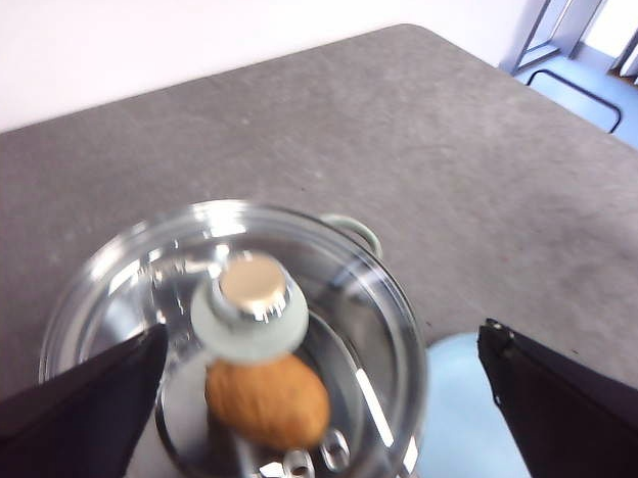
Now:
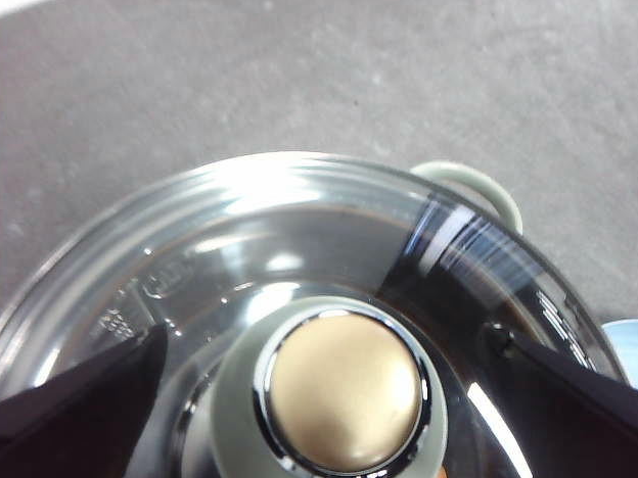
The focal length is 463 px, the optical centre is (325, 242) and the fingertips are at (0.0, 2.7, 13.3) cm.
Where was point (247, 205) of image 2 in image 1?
[216, 232]
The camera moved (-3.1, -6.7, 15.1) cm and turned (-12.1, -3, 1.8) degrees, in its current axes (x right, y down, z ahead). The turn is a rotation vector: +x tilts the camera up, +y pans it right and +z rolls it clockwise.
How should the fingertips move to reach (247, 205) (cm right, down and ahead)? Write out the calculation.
Same point in image 1: (216, 232)
Lens distortion: small
Without the rotation = (216, 232) rotated by (12.1, 3, -1.8) degrees = (237, 136)
Disparity in y = 136 - 205 = -69 px
Pixels from centre = 136 - 242 = -106 px
Depth = (focal length * move down - pixels from centre * move ahead) / disparity = (463 * (-6.7) - (-106) * 15.1) / (-69) = (-3102.1 - (-1600.6)) / (-69) = -1501.5 / (-69) = 21.8 cm
Right of the camera = (x - centre x) * depth / focal length = (247 - 325) * 21.8 / 463 = -3.7 cm
Down from the camera = (y - centre y) * depth / focal length = (205 - 242) * 21.8 / 463 = -1.7 cm
Offset = (right, down, depth) - fingertips = (-3.7, -1.7, 21.8) - (0.0, 2.7, 13.3) = (-3.7, -4.4, 8.5) cm
Between the fingers? no
